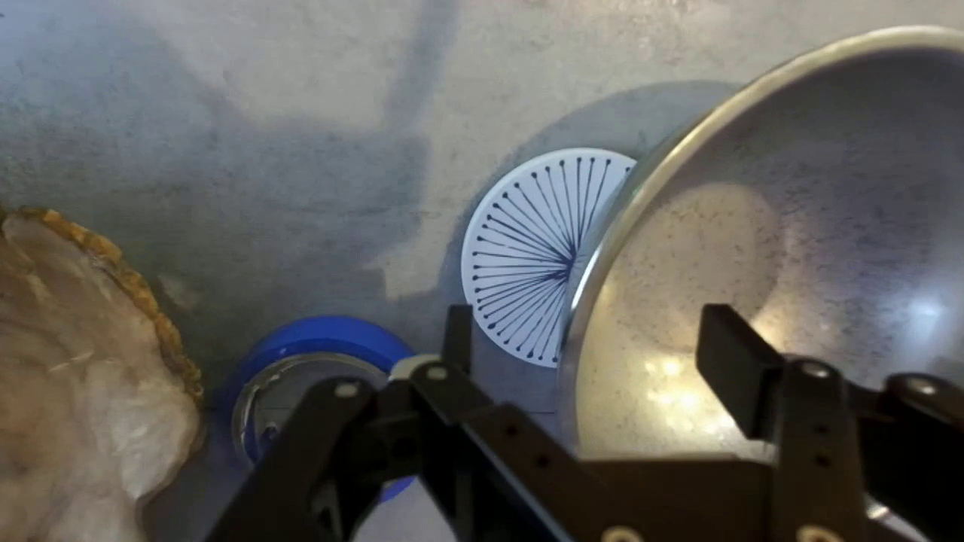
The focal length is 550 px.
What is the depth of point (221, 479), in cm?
28.2
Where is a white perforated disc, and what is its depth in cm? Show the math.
Pixel: (520, 263)
Edges: (493, 342), (572, 148)
Apparent size = √((572 − 493)² + (342 − 148)²) = 209 px
True size ≈ 9.4 cm
Distance from the camera = focal length × true size ÷ apparent size = 550 × 9.4 ÷ 209 = 24.7 cm
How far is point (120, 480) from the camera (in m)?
0.238
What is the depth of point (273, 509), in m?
0.083
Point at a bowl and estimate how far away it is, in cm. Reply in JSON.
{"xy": [753, 218], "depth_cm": 25.3}
